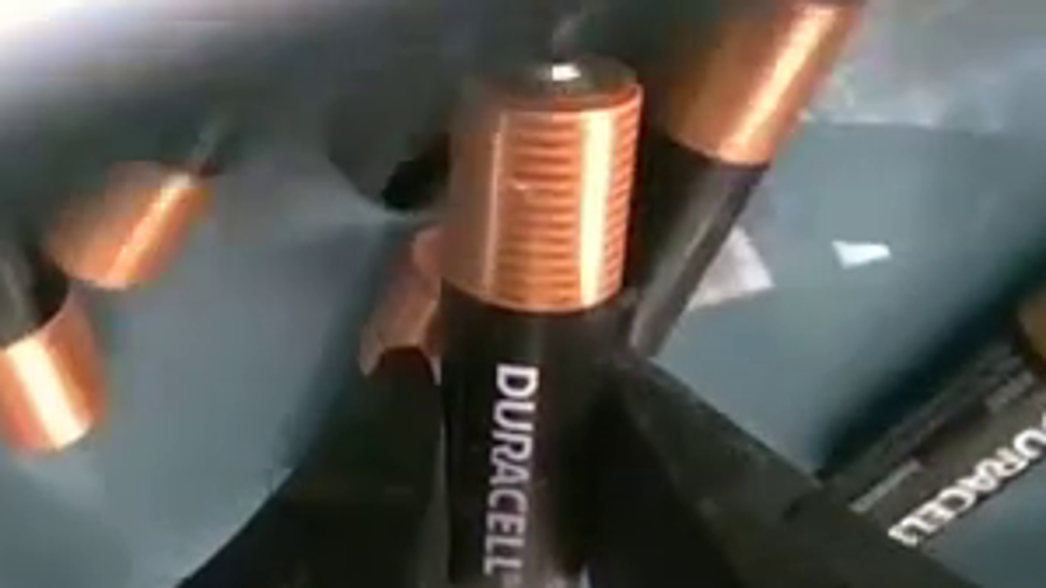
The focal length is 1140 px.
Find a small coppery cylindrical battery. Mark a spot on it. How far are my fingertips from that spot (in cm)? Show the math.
Where the fingertips would meet: pixel (516, 397), depth ≈ 10.9 cm
Small coppery cylindrical battery: pixel (550, 117), depth ≈ 8.6 cm
Ahead = object depth − fingertip depth = 8.6 − 10.9 = -2.3 cm
Right of the fingertips ≈ 0.0 cm
Down from the fingertips ≈ -2.5 cm
Distance = √(ahead² + right² + down²) = √((-2.3)² + 0.0² + (-2.5)²) = 3.4 cm
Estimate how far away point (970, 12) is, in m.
0.102
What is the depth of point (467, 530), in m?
0.095
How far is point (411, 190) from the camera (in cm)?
11.6
